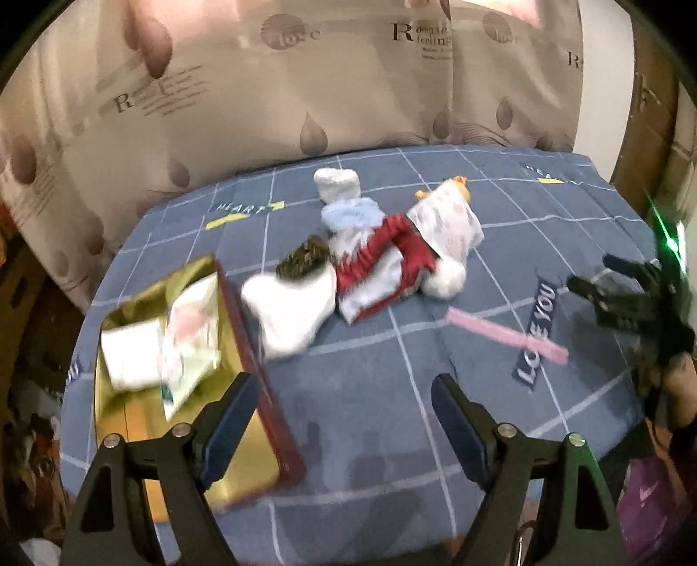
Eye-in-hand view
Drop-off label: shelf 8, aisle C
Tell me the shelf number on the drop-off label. The label says shelf 8.
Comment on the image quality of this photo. The scene is fairly well lit, but the details look soft and a little smeared.
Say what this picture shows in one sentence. A pile of crumpled clothes and cloths lies on a blue checked surface beside a gold-lined box, with black gripper fingers in the foreground.
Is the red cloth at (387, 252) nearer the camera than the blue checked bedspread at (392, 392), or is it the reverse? The blue checked bedspread
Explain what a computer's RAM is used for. RAM temporarily holds the data and programs a computer is currently using.
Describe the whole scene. A blue surface with white grid lines holds a heap of white, red, light blue and dark fabric items, with a gold-lined box holding pale cloths on the left. A pink strip lies across a dark label reading "LOVE YOU" on the right, and a beige fabric with drop shapes hangs at the back. Black gripper fingers reach in from the bottom, and another dark device with a green light is at the right edge.
